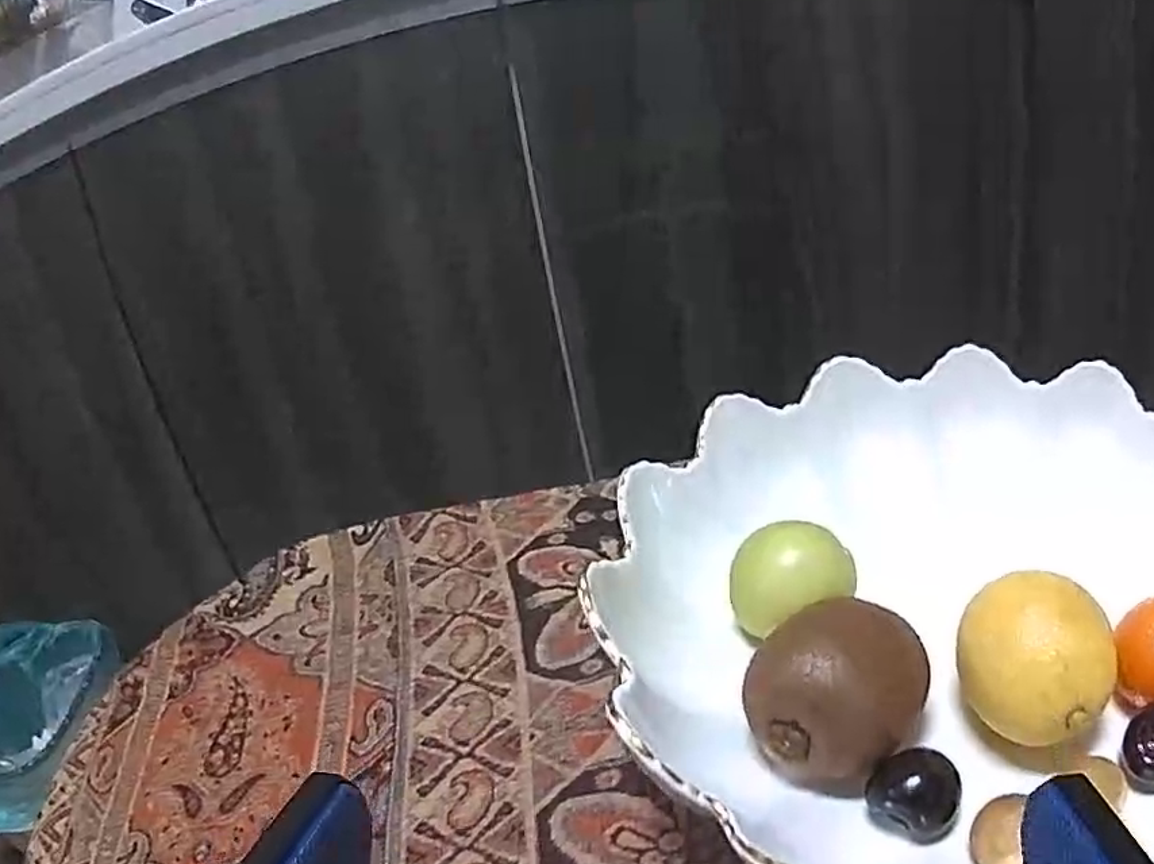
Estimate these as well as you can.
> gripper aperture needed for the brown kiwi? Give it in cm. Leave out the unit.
6.1
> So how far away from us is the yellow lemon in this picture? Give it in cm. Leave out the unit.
23.6
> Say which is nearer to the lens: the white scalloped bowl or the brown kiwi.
brown kiwi
